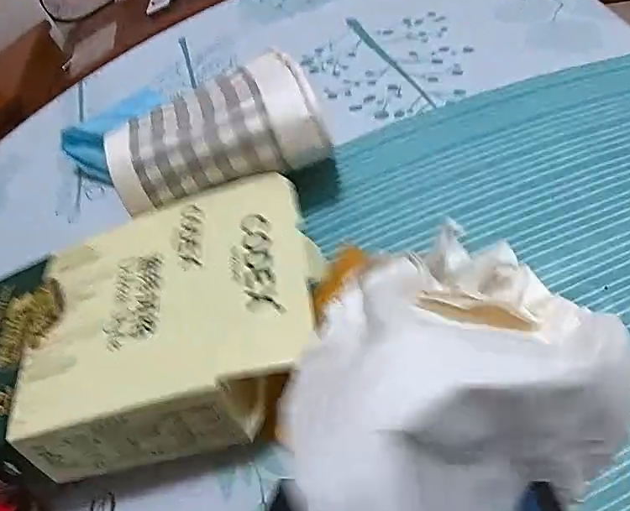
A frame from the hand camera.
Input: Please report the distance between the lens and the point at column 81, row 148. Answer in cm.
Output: 27.3 cm
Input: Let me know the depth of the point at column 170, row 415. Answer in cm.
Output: 14.3 cm
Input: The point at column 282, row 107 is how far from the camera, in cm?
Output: 19.1 cm
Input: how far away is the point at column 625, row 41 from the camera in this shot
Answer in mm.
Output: 232 mm
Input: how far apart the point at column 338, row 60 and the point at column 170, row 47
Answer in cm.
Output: 13.6 cm
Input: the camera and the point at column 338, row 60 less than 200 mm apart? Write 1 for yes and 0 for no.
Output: 0
